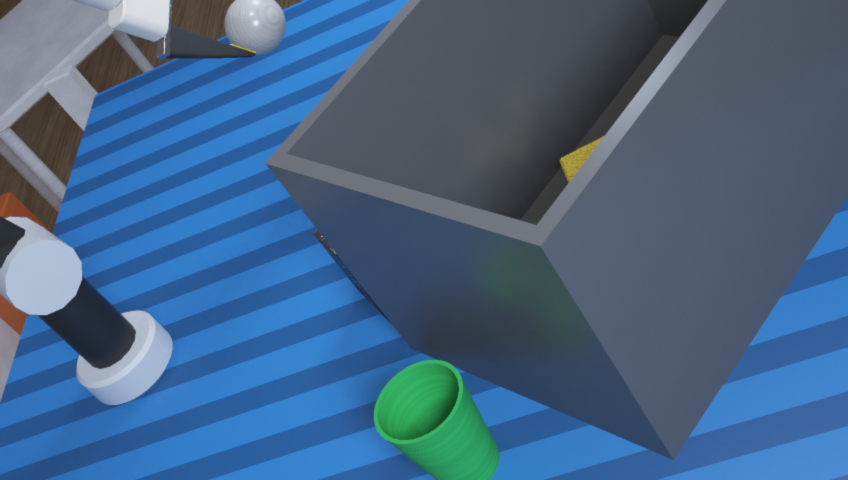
Is the camera more than 200 centimeters away from the surface at [790, 358]? Answer yes or no.
no
How much is the distance from the cup at [425, 410] to the ball at [255, 25]?
The vector from the cup at [425, 410] to the ball at [255, 25] has a length of 41.0 centimeters.
Who is nearer to the camera, the cup at [425, 410] or the ball at [255, 25]?
In this photo, of the cup at [425, 410] and the ball at [255, 25], the one closer to the camera is the cup.
Give me the difference in range between the surface at [326, 388] and the surface at [447, 436], the first being farther.
Measured from the camera, the surface at [326, 388] sits behind the surface at [447, 436] by 19.1 centimeters.
Which one is closer up, the surface at [657, 59] or the surface at [13, 180]?
The nearer to the camera, of the surface at [657, 59] and the surface at [13, 180], is the surface at [657, 59].
